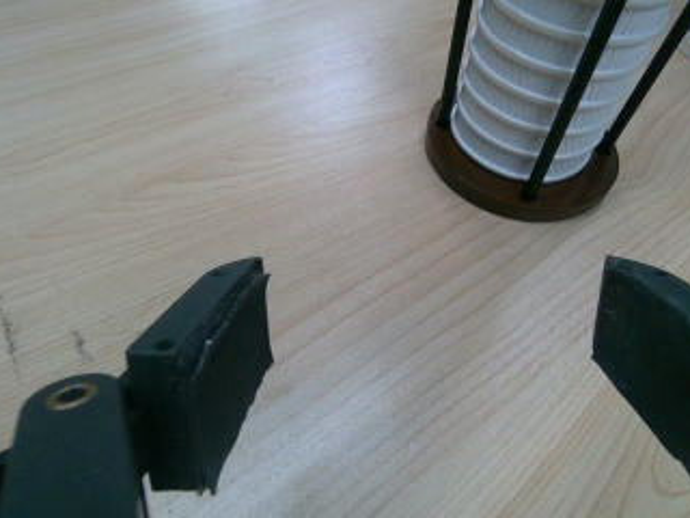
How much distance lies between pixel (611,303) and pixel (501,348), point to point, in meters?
0.101 meters

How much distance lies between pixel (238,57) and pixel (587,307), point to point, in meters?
0.252 meters

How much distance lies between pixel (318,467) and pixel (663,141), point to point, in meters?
0.276 meters

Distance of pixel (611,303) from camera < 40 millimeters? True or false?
false

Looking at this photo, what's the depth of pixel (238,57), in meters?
0.303 meters

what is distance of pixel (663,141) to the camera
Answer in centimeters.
27.3 centimeters

